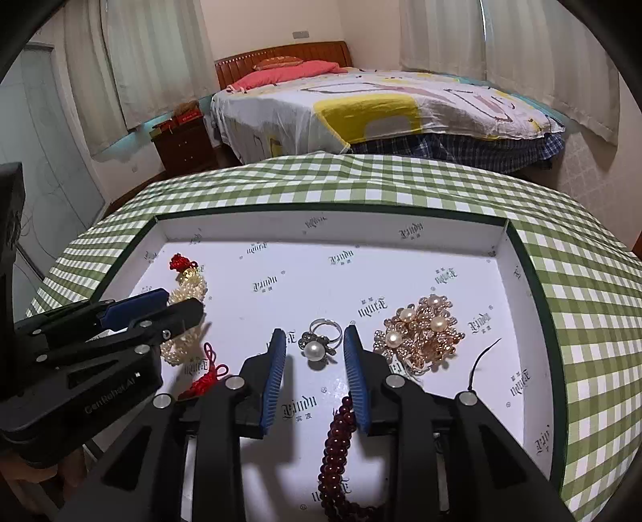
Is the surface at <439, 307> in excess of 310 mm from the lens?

no

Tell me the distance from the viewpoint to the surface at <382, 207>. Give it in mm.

around 160 mm

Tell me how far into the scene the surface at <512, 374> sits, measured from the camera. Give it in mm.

around 97 mm

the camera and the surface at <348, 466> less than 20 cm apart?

yes

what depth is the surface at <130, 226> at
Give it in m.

around 0.294 m

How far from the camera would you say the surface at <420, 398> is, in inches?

around 2.6 in

